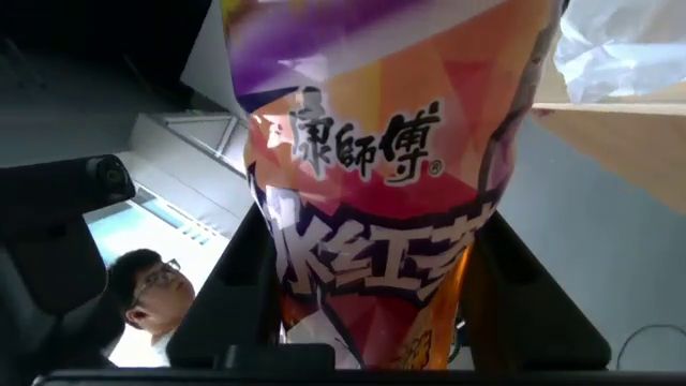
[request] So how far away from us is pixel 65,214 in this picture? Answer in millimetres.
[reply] It's roughly 152 millimetres from the lens.
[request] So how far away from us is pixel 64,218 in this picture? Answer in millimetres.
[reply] It's roughly 153 millimetres from the lens.
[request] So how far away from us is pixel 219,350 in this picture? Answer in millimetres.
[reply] It's roughly 65 millimetres from the lens.
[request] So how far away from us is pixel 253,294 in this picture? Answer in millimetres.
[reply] It's roughly 76 millimetres from the lens.
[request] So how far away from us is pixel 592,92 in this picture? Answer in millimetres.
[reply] It's roughly 347 millimetres from the lens.
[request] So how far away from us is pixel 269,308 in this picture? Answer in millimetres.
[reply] It's roughly 80 millimetres from the lens.
